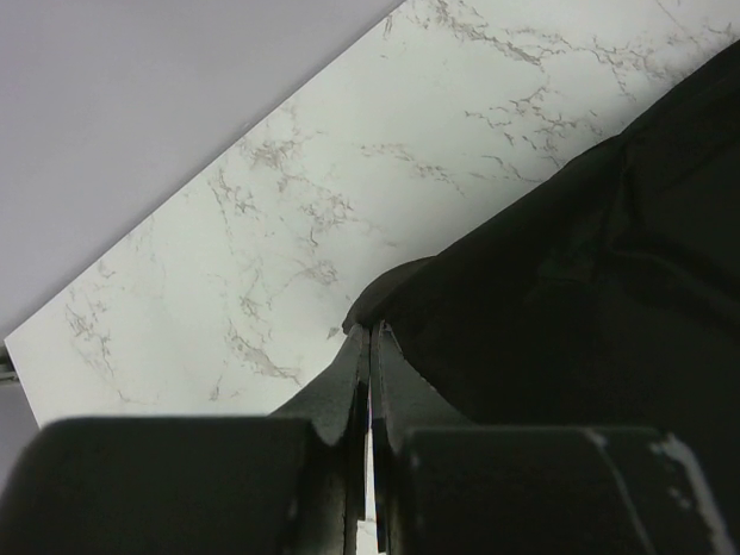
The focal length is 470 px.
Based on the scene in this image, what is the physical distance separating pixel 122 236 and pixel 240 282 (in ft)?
0.42

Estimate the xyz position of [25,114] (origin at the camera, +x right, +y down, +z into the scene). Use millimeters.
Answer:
(-196, -93, 266)

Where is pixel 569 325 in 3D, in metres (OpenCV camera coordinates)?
(0.122, 0.030, 0.284)

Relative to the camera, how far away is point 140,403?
1.270 ft

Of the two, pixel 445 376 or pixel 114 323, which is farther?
pixel 114 323

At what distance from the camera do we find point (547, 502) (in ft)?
0.10

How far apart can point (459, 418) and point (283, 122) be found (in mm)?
326

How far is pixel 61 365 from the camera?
0.42m

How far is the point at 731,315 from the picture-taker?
0.842 ft

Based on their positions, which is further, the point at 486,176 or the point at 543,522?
the point at 486,176

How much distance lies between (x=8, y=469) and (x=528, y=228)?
0.50 m

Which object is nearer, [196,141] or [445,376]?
[445,376]

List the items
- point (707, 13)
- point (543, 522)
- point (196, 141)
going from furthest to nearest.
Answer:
point (196, 141) → point (707, 13) → point (543, 522)

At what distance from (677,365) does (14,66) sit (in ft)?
1.29

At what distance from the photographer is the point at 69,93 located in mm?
268

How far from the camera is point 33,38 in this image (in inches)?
9.18

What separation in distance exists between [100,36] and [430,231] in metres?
0.22

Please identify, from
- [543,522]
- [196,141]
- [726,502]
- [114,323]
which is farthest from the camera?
[114,323]

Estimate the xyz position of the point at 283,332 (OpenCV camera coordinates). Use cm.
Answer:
(-6.5, 4.1, 35.0)

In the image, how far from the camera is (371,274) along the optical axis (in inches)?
13.05

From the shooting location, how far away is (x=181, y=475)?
0.03 m

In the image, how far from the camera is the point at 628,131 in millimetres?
281

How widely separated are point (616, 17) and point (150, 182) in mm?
352
